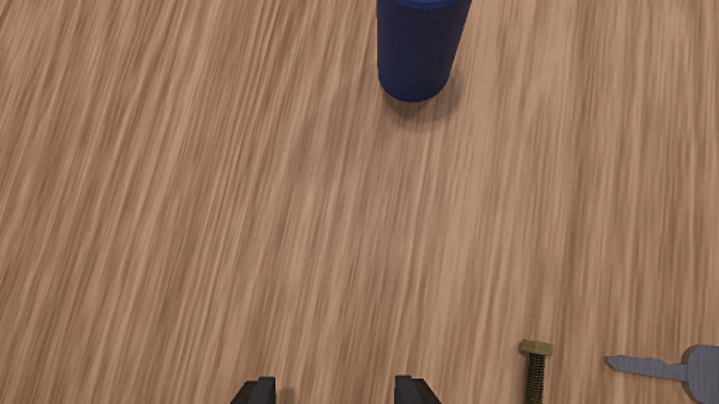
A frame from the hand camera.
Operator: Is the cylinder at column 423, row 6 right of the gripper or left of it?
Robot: right
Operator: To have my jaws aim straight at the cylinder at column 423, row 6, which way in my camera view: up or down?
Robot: up
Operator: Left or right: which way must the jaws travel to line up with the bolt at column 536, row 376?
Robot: right
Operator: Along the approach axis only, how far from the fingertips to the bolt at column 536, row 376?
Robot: 0.7 cm
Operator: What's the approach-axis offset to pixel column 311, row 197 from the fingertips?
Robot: 4.2 cm
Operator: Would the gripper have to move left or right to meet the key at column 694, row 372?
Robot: right
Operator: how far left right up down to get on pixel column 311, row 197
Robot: left: 1.0 cm / up: 6.4 cm
